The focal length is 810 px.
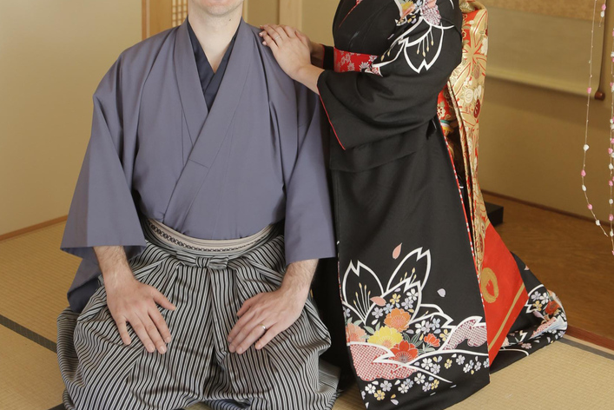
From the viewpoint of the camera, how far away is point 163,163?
7.23 ft

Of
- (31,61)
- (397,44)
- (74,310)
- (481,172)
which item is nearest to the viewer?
(397,44)

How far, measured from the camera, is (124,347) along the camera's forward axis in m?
2.11

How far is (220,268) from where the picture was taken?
2269 millimetres

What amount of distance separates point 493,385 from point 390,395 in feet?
1.14

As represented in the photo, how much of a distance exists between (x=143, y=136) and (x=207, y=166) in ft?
0.69

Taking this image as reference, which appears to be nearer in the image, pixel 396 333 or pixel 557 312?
pixel 396 333

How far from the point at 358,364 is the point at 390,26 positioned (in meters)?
0.92

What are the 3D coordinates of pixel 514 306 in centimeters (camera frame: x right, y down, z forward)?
(66, 32, 256)

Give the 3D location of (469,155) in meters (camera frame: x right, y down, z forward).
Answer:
(0.46, -0.14, 2.28)

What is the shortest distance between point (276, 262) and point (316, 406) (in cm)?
43

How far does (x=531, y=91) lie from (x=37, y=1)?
7.52 ft

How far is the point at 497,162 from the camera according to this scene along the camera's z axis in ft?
13.6

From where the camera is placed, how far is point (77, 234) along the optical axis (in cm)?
223

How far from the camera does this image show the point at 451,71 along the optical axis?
81.9 inches

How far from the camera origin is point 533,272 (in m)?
3.27

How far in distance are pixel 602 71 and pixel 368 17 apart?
188 centimetres

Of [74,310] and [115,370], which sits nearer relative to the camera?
[115,370]

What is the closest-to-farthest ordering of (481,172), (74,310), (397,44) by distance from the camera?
(397,44), (74,310), (481,172)

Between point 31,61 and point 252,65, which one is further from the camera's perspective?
point 31,61

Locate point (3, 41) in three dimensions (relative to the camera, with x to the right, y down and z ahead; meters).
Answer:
(-1.21, -0.65, 3.20)

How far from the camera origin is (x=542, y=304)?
2669mm

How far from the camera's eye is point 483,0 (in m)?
3.98
